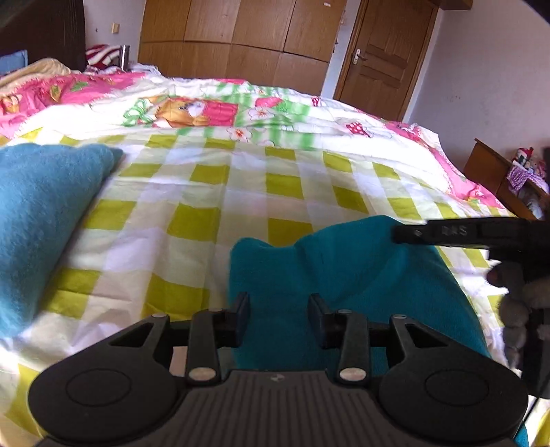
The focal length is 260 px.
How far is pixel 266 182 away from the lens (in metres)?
0.38

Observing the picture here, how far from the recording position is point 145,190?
30.0 centimetres

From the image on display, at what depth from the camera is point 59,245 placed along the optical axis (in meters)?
0.18

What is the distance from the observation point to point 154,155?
0.38 meters

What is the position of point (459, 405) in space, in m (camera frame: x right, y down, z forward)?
(0.044, 0.040, 0.039)

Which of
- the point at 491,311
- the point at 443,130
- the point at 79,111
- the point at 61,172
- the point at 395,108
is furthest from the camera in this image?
the point at 395,108

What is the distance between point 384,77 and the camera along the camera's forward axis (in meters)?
2.29

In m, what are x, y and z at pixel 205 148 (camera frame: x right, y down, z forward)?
(-0.124, -0.158, 0.417)

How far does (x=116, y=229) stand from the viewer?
23.9cm

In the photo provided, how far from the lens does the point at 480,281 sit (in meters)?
0.31

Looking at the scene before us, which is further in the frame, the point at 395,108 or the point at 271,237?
the point at 395,108

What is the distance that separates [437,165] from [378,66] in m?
2.45

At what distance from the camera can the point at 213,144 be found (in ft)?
1.42

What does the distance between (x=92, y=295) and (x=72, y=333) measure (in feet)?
0.13

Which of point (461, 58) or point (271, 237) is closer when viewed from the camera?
point (271, 237)

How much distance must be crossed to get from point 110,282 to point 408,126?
4.270 ft

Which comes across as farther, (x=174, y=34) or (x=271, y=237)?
(x=174, y=34)

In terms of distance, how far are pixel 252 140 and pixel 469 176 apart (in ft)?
4.94

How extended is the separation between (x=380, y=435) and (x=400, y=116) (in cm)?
333.6

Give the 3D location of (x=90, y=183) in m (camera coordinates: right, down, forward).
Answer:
(-0.222, -0.066, 0.242)

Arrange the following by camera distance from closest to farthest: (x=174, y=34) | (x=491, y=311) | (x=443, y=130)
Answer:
(x=491, y=311), (x=174, y=34), (x=443, y=130)

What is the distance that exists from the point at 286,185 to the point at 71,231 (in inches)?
11.80

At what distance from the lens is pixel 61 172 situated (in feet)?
0.63
